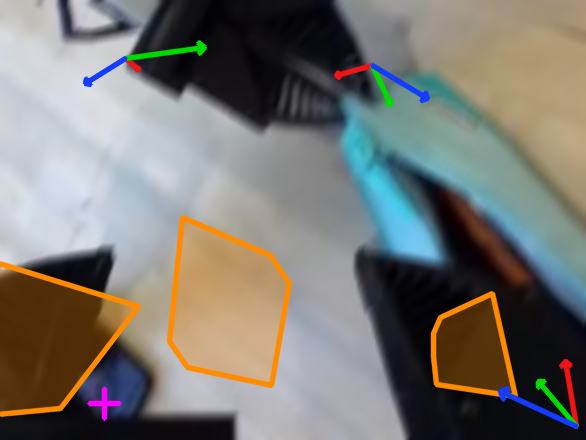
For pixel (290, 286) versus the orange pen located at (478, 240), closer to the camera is the orange pen located at (478, 240).
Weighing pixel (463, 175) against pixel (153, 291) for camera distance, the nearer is pixel (463, 175).
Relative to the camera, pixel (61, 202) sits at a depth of 22 inches.
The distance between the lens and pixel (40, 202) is 22 inches.
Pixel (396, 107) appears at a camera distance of 12 inches.
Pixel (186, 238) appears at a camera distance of 18 inches.
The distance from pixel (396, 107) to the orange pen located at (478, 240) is 3 inches.
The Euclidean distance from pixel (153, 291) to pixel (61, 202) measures 6 inches.
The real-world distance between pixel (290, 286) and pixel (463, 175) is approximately 7 inches.
